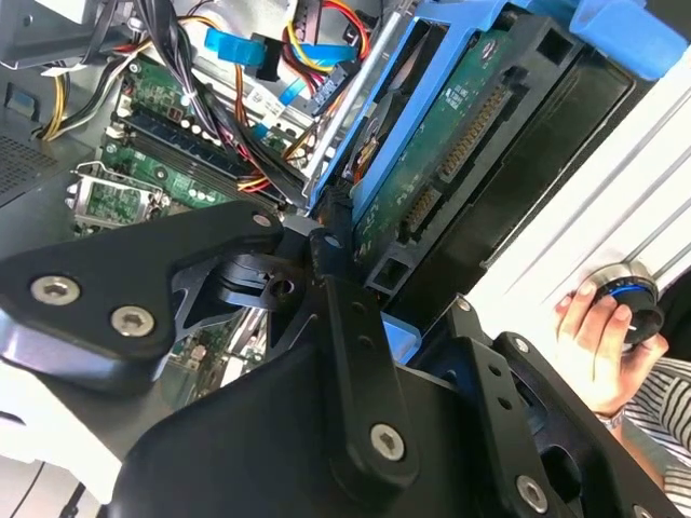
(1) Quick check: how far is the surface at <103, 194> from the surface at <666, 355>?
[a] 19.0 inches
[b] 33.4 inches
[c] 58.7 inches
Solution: [b] 33.4 inches
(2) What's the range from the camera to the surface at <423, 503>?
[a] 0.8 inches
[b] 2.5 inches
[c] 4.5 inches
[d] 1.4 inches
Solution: [b] 2.5 inches
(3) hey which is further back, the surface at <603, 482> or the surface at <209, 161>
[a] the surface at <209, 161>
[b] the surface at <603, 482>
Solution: [a] the surface at <209, 161>
